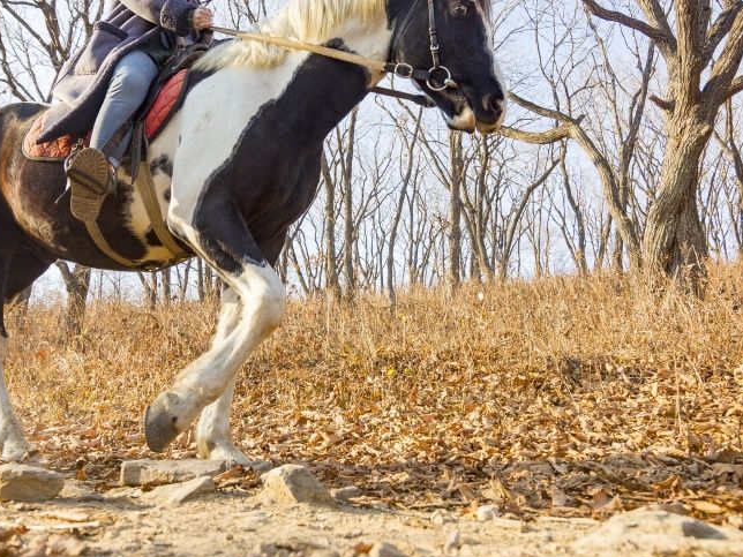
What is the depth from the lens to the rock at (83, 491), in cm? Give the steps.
Opposite edges: (61, 489), (101, 497)
Real span parallel to the image plane: about 19.9 cm
Span in pixels = sqrt((101 - 61)^2 + (497 - 489)^2) = 41 px
Focal length: about 700 px
Distance = focal length * real span / span in pixels = 700 * 19.9 / 41 = 339.8 cm
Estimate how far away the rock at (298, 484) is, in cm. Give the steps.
Opposite edges: (262, 494), (330, 493)
Real span parallel to the image plane: about 29.9 cm
Span in pixels = sqrt((330 - 262)^2 + (494 - 493)^2) = 68 px
Distance = focal length * real span / span in pixels = 700 * 29.9 / 68 = 307.8 cm
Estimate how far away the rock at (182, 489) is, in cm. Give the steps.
Opposite edges: (149, 501), (215, 483)
Real span parallel to the image plane: about 31.0 cm
Span in pixels = sqrt((215 - 149)^2 + (501 - 483)^2) = 68 px
Distance = focal length * real span / span in pixels = 700 * 31.0 / 68 = 319.1 cm
